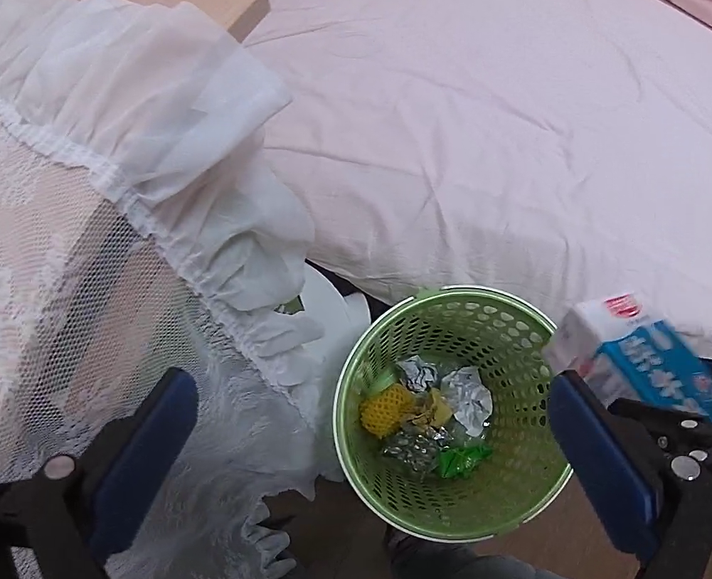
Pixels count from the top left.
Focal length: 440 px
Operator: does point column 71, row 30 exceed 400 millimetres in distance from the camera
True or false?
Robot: False.
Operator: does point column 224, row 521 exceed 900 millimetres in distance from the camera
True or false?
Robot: False.
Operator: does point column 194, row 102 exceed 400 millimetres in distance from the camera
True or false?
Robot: False.
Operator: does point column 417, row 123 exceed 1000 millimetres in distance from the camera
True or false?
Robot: False.
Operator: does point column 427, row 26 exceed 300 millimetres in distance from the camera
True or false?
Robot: True.
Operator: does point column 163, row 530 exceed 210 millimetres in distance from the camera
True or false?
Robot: True.
